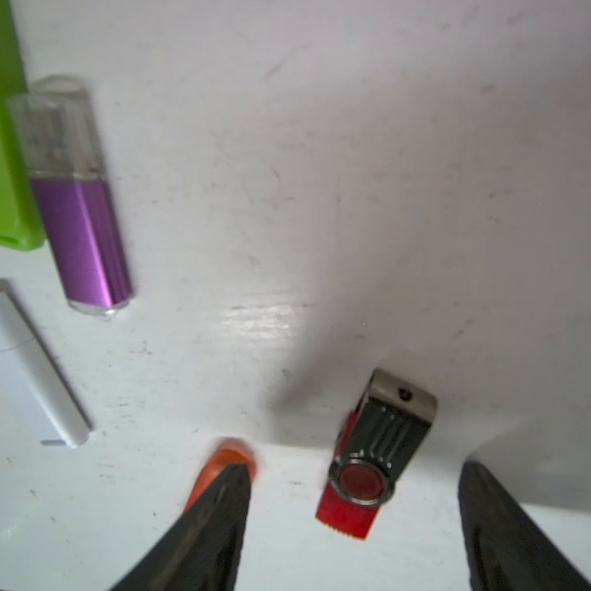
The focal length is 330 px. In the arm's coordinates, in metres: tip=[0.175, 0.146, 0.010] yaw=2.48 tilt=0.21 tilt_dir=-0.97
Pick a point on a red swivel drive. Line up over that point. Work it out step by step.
Red swivel drive: at (377, 449)
Spot straight below the gripper: (345, 484)
Gap right in the image ~ 0.009 m
Gap up in the image ~ 0.016 m
Image right, in the arm's axes = (cos(yaw), sin(yaw)) = (cos(2.48), sin(2.48)) = (-0.789, 0.614)
Image up, in the arm's axes = (-sin(yaw), cos(yaw)) = (-0.614, -0.789)
Move = gap right * image right + gap up * image up = 0.009 * (-0.789, 0.614) + 0.016 * (-0.614, -0.789) = (-0.017, -0.007) m
Goal = tip + move = (0.175, 0.146) + (-0.017, -0.007) = (0.158, 0.139) m
Length of the move = sqrt((-0.017)**2 + (-0.007)**2) = 0.018 m
Lined up before the move (within 0.02 m)? 0.018 < 0.02, so yes
